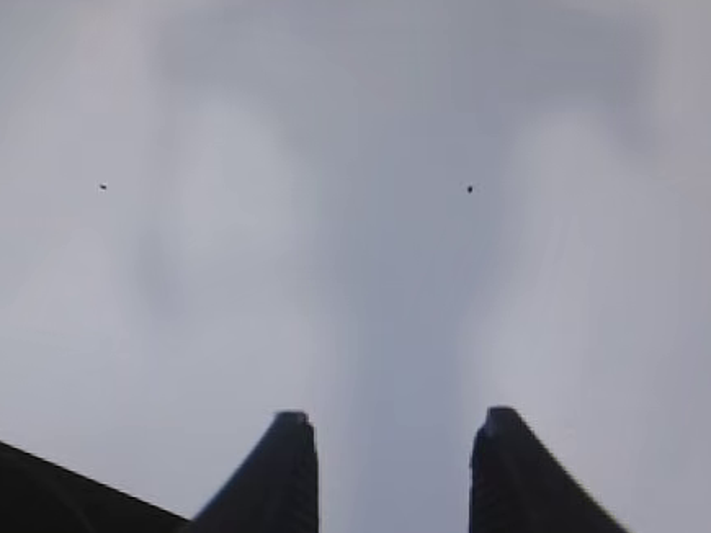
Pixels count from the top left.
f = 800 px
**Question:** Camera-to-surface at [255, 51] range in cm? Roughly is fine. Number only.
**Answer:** 28

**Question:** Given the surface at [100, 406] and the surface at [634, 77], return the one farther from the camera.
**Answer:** surface at [100, 406]

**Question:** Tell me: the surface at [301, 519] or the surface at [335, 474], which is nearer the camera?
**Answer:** surface at [301, 519]

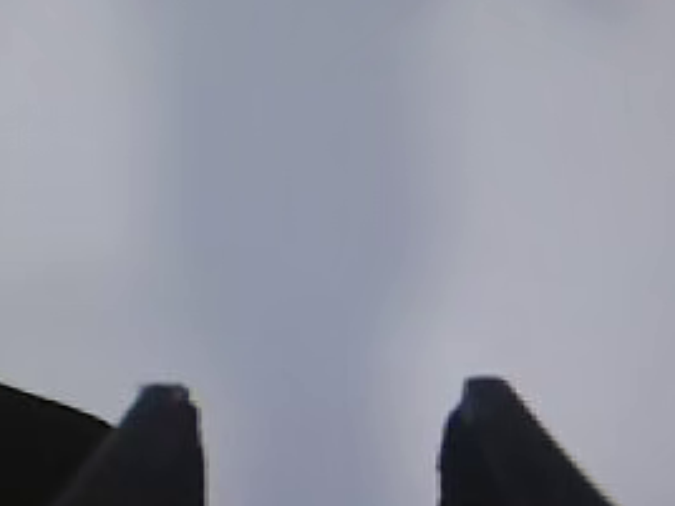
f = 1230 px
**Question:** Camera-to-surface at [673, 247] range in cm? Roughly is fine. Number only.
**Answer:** 33

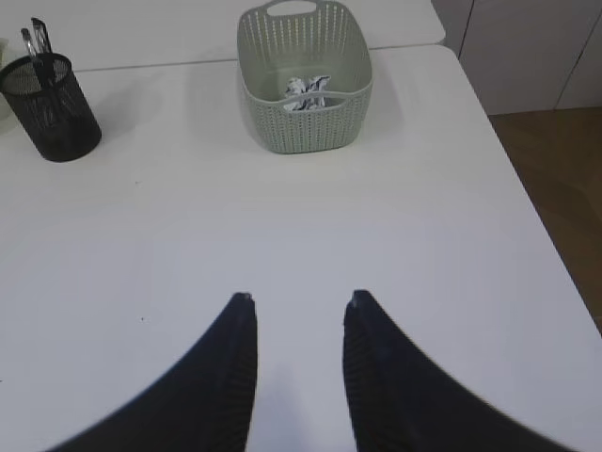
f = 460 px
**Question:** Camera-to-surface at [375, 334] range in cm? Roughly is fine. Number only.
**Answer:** 9

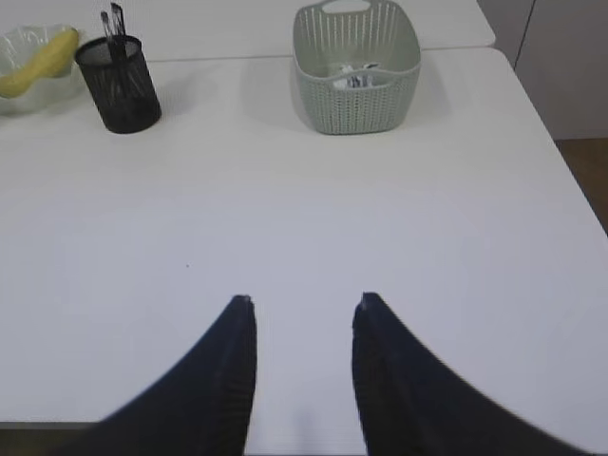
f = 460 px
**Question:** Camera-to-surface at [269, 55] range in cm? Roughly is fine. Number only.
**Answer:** 76

